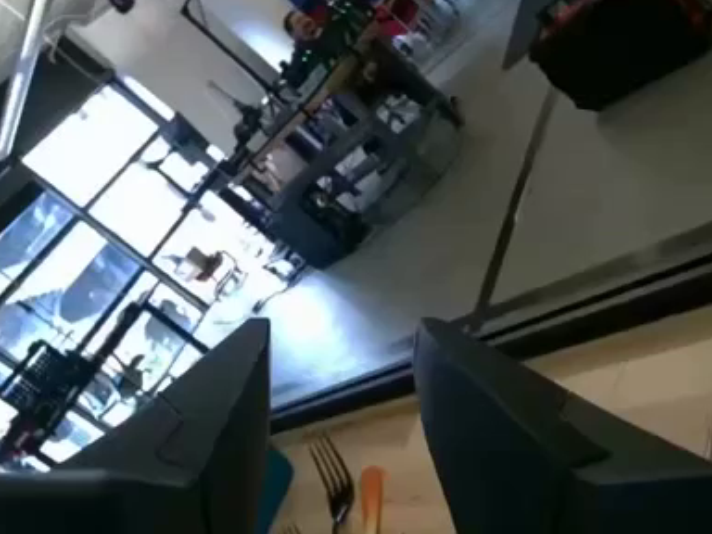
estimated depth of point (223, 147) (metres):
4.42
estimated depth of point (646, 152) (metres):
2.00
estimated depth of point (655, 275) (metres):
0.34
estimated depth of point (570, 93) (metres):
2.38
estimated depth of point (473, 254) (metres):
2.46
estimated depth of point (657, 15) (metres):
2.07
